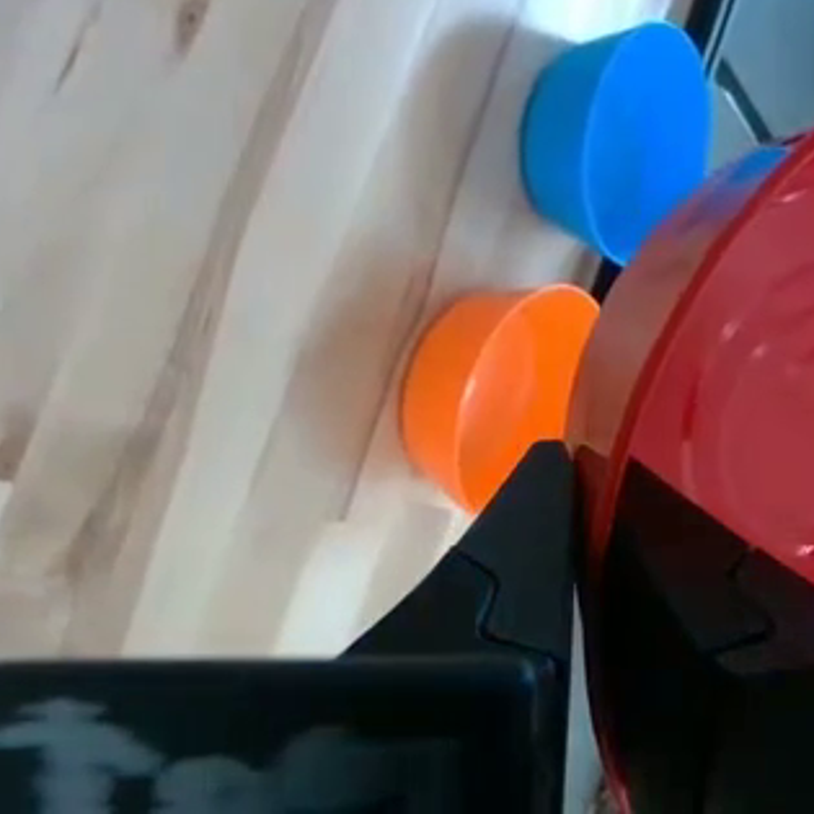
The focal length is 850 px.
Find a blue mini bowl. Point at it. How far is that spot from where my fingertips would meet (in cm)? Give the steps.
Where the fingertips would meet: pixel (595, 489), depth: about 10.9 cm
Blue mini bowl: pixel (616, 120), depth: about 44.8 cm
Ahead = object depth - fingertip depth = 44.8 - 10.9 = 33.9 cm
Right of the fingertips: about 4.4 cm
Down from the fingertips: about -13.8 cm
Straight-line distance = sqrt(ahead^2 + right^2 + down^2) = sqrt(33.9^2 + 4.4^2 + (-13.8)^2) = 36.9 cm
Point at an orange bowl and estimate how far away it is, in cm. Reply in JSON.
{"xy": [525, 350], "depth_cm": 43.4}
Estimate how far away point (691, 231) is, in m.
0.10
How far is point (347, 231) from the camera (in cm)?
33.9
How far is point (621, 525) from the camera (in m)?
0.09
